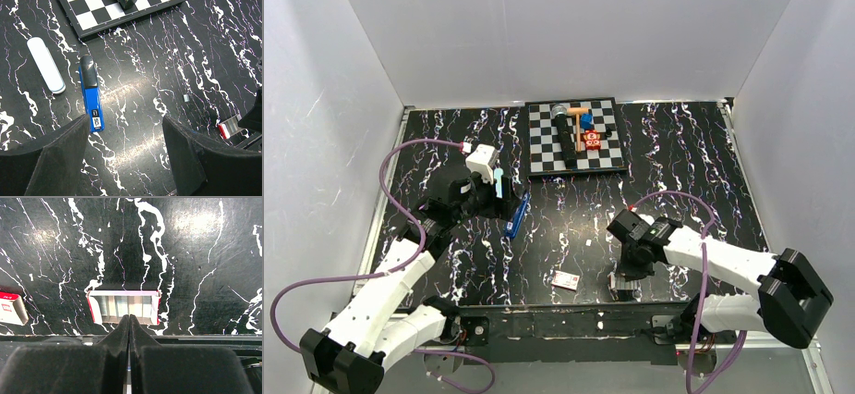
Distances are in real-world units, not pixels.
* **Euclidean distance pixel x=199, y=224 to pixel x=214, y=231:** 0.013 m
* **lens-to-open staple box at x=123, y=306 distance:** 0.163 m
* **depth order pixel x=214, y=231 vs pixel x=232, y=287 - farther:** pixel x=232, y=287
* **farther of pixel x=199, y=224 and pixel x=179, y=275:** pixel x=179, y=275
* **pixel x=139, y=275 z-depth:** 0.146 m
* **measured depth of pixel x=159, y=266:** 0.138 m
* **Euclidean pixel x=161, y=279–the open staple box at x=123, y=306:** 0.047 m
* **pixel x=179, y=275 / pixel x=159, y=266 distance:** 0.020 m
